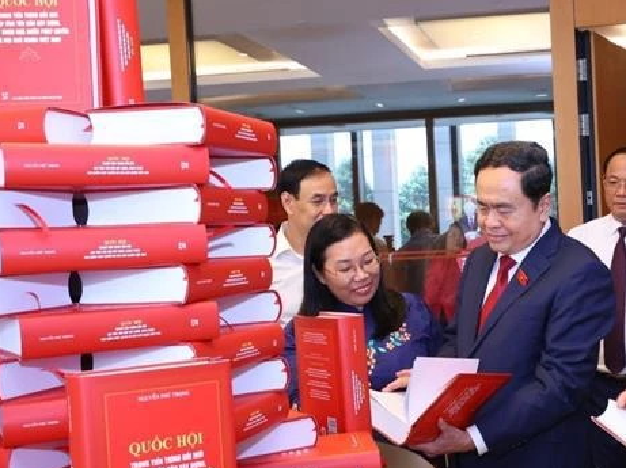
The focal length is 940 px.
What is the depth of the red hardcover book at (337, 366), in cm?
169.4
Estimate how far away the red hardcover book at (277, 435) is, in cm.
149.5
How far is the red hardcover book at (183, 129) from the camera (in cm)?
127.6
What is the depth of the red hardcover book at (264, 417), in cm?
142.6
